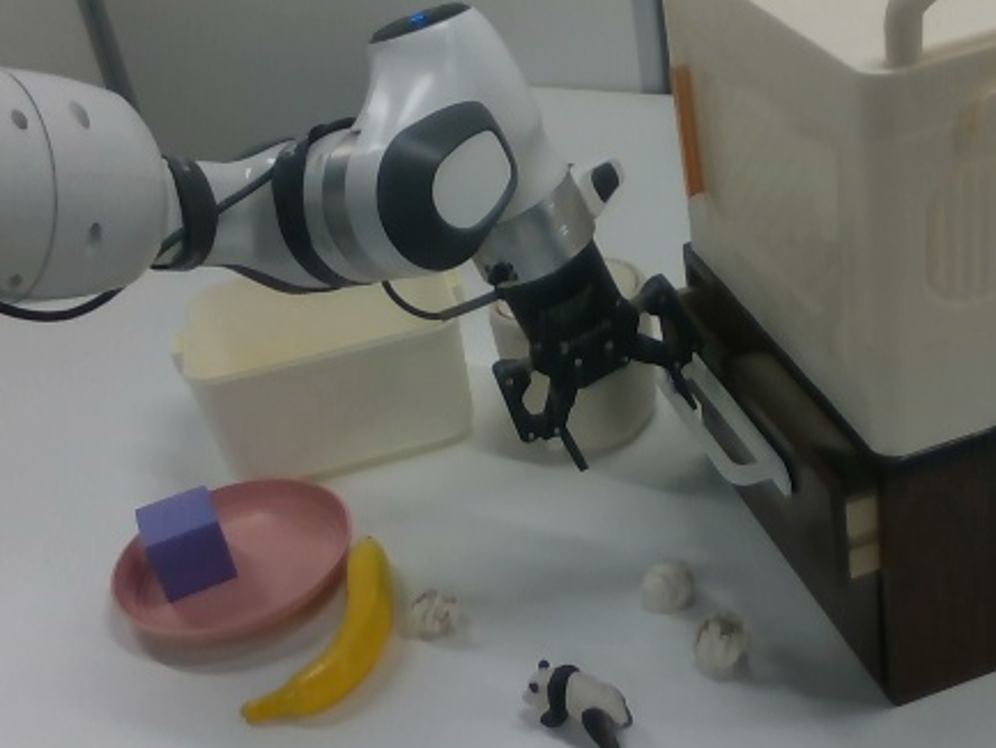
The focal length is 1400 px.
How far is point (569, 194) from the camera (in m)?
0.924
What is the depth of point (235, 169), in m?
0.862
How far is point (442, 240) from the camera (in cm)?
82.4
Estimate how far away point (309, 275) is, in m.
0.876
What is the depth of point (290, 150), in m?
0.864
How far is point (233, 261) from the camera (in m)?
0.862
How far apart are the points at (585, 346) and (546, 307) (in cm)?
5.8
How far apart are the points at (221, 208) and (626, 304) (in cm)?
29.0
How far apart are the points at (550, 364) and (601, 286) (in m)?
0.072
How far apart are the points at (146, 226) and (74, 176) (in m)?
0.047
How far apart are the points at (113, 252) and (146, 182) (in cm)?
3.6
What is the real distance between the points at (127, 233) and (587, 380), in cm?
41.1
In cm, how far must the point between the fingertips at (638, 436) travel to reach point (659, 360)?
6.8
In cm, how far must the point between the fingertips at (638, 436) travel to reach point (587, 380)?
7.0
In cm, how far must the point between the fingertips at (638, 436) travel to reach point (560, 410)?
7.2
